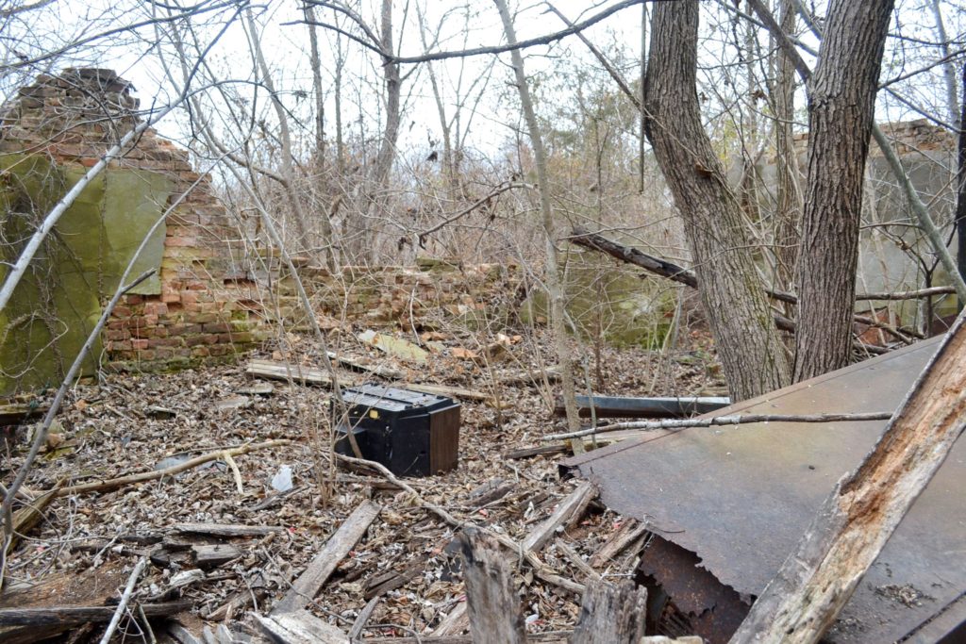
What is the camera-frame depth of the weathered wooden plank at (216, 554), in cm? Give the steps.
Edge pixels: (191, 556), (242, 554)
True span parallel to the image plane ≈ 27.5 cm
Span in pixels = √((242 − 191)² + (556 − 554)²) = 51 px
Focal length ≈ 640 px
Distance = focal length × true span ÷ span in pixels = 640 × 27.5 ÷ 51 = 345.1 cm
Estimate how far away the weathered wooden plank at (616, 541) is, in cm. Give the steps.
Edge pixels: (591, 565), (643, 522)
True span parallel to the image plane ≈ 28.9 cm
Span in pixels = √((643 − 591)² + (565 − 522)²) = 67 px
Distance = focal length × true span ÷ span in pixels = 640 × 28.9 ÷ 67 = 276.1 cm
